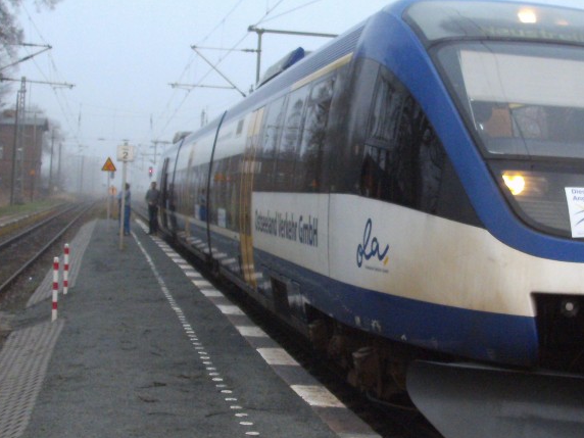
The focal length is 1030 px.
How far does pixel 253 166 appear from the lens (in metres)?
12.2

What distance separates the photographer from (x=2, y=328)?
43.0 ft

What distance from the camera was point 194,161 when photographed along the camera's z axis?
798 inches

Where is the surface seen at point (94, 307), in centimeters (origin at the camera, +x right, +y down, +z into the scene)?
(-258, 117, 1404)

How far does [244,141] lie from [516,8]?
22.2 ft

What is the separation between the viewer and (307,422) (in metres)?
7.29

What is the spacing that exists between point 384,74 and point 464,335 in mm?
2070

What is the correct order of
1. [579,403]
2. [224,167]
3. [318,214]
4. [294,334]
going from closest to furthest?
[579,403], [318,214], [294,334], [224,167]

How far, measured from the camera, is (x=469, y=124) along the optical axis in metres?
6.09

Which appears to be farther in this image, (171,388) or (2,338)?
(2,338)

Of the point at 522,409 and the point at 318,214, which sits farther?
the point at 318,214

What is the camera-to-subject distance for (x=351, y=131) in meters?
7.45

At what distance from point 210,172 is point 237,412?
9541mm

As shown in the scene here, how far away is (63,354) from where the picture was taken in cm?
1023

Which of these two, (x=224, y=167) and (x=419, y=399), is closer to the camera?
(x=419, y=399)

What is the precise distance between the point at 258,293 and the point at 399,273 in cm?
547

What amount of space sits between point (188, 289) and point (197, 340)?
5827mm

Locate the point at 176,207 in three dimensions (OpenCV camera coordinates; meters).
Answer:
(-2.72, -0.27, 25.02)

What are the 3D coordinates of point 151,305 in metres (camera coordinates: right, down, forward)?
(-1.90, 1.19, 14.45)

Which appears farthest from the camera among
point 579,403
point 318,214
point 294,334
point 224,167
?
point 224,167

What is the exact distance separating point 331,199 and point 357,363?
4.23 ft

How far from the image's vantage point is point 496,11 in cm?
712

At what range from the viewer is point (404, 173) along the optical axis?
6421mm
